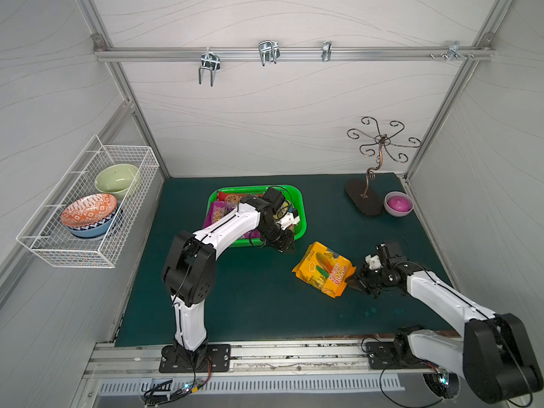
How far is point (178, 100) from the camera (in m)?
0.974
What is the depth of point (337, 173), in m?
1.277
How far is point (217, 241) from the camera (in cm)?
52.5
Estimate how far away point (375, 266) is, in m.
0.816
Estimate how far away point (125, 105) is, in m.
0.923
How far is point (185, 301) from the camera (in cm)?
51.2
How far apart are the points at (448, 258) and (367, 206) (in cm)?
36.4
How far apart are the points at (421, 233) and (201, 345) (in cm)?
90.6
